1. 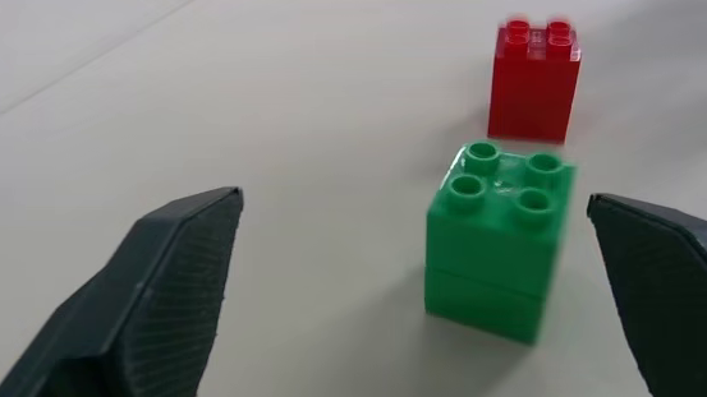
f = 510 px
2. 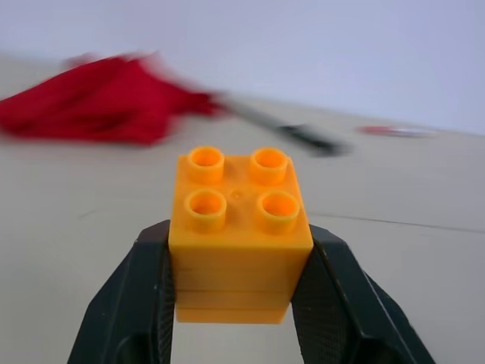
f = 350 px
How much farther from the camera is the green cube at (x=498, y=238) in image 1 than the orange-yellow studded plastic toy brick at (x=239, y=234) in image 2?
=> 1.7 inches.
